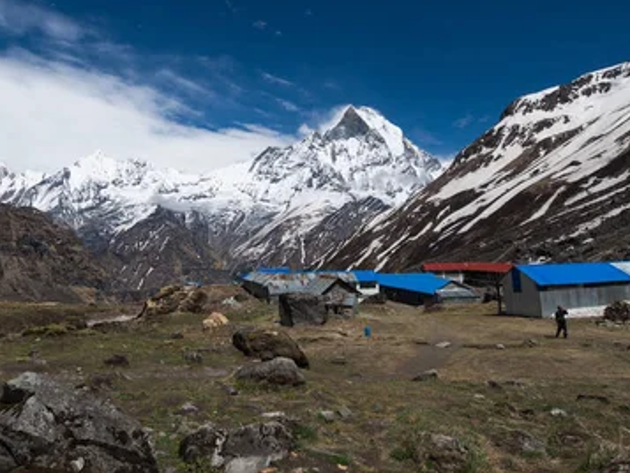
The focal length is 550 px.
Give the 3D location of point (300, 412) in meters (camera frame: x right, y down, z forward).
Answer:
(-0.48, 5.26, 16.93)

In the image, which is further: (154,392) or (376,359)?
(376,359)

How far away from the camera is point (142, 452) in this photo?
37.5ft

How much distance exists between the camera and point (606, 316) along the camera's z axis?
51.0 metres

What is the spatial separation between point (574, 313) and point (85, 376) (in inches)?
2014

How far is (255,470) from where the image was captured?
11867mm

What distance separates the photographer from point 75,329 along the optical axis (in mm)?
42667

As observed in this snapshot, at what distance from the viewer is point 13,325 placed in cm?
4837

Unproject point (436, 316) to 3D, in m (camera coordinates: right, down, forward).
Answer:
(13.54, 9.01, 64.23)

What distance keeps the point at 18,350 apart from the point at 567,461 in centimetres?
2724

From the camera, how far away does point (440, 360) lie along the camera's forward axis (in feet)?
105

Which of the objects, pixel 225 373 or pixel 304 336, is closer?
pixel 225 373

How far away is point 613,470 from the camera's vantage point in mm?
12947

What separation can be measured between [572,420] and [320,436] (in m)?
8.49

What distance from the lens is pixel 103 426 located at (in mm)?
11697

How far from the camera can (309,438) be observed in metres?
14.4

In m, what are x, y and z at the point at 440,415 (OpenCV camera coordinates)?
(3.82, 5.54, 17.83)

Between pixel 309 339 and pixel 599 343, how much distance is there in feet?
61.3

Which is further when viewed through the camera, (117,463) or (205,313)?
(205,313)

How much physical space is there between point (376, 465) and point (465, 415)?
5925mm

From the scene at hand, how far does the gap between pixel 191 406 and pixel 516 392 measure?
1295 centimetres

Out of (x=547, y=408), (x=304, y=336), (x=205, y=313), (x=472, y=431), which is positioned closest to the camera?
(x=472, y=431)

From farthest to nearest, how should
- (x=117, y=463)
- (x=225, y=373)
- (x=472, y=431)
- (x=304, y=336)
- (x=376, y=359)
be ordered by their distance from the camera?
(x=304, y=336) > (x=376, y=359) > (x=225, y=373) > (x=472, y=431) > (x=117, y=463)
